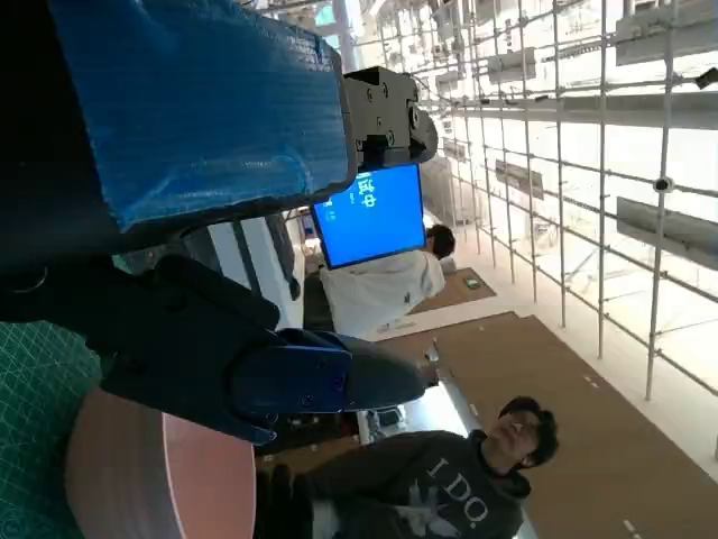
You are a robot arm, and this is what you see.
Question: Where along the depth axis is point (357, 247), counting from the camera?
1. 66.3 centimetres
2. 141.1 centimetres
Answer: 2

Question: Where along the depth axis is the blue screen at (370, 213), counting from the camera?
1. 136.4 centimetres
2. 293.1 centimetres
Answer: 1

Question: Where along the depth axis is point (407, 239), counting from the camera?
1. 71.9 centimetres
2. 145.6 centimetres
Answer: 2

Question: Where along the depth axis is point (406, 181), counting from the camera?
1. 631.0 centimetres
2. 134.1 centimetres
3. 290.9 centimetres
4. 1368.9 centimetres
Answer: 2

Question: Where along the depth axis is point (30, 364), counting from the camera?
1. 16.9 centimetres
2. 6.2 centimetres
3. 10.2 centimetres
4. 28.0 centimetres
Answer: 4

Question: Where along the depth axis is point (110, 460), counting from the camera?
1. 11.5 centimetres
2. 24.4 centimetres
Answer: 2

